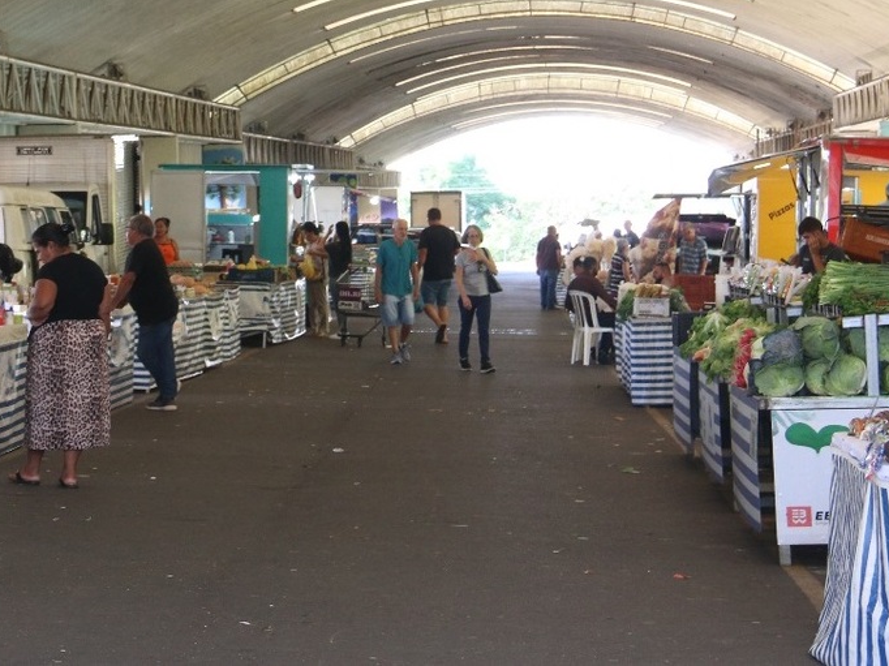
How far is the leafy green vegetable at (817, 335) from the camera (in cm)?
846.1
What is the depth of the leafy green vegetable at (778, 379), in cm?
843.8
